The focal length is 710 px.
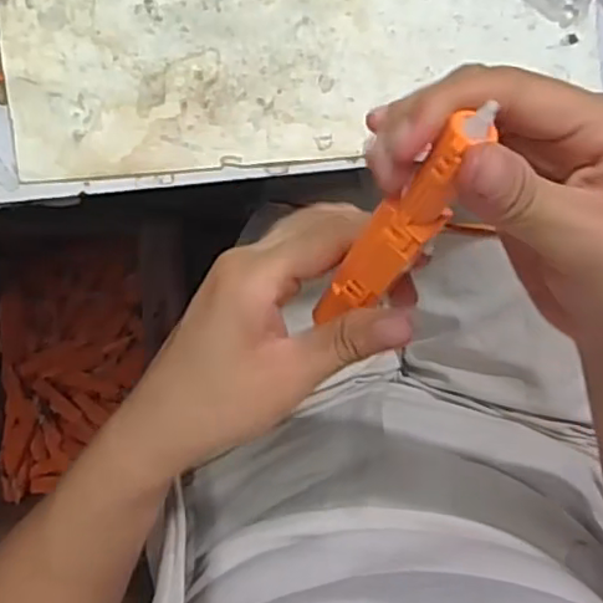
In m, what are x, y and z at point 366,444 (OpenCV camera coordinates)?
(0.037, 0.081, 0.402)

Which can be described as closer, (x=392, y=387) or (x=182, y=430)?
(x=182, y=430)

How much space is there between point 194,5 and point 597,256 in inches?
8.52

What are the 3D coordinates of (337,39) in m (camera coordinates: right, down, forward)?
(0.017, -0.123, 0.331)

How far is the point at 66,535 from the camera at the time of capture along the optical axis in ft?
0.990

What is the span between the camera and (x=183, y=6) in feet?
1.062

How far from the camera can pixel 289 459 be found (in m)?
0.423

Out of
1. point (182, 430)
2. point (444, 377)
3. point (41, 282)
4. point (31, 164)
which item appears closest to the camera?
point (182, 430)

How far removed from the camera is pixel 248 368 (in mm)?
263

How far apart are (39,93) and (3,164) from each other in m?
0.036

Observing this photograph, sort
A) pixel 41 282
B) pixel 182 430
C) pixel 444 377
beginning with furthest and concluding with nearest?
pixel 41 282, pixel 444 377, pixel 182 430

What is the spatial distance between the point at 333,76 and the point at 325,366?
0.147 meters

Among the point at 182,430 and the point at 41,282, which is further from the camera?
the point at 41,282

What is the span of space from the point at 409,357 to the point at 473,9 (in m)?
0.218

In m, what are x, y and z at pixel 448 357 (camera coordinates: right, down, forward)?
(0.092, 0.035, 0.443)

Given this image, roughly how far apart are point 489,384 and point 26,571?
273 mm

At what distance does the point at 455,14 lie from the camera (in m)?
0.334

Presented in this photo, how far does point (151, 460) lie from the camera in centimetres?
27.6

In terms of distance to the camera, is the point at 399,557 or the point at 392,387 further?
the point at 392,387

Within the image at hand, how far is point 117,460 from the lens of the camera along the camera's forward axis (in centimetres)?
28.3

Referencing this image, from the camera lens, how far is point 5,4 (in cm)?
31.7

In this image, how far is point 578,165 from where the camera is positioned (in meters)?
0.216

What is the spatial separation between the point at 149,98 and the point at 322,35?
3.36 inches
